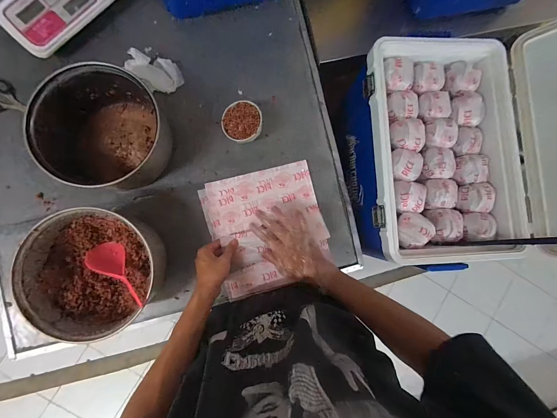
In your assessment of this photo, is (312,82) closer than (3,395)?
Yes

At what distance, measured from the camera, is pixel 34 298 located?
0.481 meters

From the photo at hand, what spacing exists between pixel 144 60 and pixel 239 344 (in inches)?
23.81

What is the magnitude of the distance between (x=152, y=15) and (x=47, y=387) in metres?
1.678

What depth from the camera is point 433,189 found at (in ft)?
1.995

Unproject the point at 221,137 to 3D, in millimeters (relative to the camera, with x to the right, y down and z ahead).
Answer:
(-136, -168, 632)

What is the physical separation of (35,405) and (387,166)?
1.859 m

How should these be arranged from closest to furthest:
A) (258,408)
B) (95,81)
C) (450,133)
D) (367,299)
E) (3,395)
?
(258,408), (367,299), (95,81), (450,133), (3,395)

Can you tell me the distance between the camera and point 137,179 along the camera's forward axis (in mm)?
592

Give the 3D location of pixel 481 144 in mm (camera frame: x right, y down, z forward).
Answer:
(491, -156, 648)

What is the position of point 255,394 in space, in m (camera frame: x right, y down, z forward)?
(-0.024, 0.190, 0.274)

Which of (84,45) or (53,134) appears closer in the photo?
(53,134)

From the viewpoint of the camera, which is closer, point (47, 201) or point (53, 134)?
point (53, 134)

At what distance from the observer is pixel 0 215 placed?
576 mm

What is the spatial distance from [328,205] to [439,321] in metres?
1.488

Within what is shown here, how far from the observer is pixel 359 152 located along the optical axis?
70.2 centimetres

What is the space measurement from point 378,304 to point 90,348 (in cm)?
144.3

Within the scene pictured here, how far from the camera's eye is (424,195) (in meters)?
0.601

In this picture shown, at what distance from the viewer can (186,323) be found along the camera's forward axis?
1.470ft

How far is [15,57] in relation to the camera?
0.570m

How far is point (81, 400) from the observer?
1.348 metres

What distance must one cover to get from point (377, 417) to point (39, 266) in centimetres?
59.8

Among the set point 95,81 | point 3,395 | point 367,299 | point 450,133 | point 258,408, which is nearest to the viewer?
point 258,408
